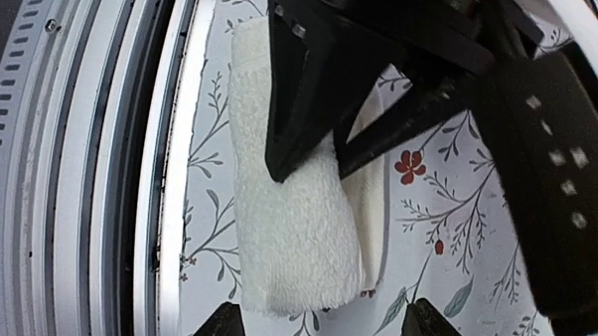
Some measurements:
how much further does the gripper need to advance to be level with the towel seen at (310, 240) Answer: ~32 millimetres
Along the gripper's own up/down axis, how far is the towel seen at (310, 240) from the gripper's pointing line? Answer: Up: 4 millimetres
